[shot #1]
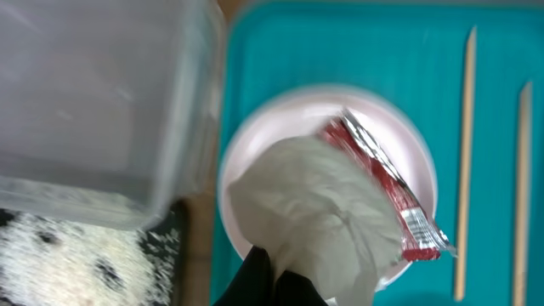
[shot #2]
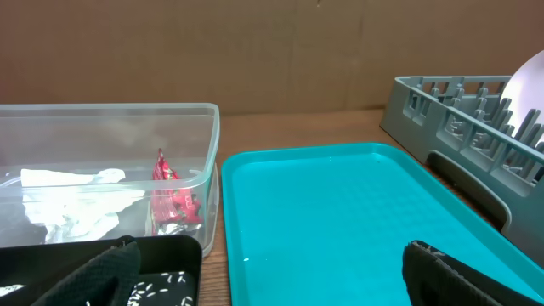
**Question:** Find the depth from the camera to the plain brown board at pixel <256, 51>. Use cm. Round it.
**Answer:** 55 cm

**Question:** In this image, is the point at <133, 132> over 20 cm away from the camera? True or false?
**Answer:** true

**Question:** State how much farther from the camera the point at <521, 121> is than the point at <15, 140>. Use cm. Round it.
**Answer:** 12 cm

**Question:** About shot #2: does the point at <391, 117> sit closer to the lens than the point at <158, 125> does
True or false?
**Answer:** false

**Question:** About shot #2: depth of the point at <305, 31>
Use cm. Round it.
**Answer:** 54 cm

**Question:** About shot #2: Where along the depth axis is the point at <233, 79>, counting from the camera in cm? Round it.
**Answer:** 57 cm

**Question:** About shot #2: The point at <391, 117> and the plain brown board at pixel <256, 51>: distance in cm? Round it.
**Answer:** 29 cm

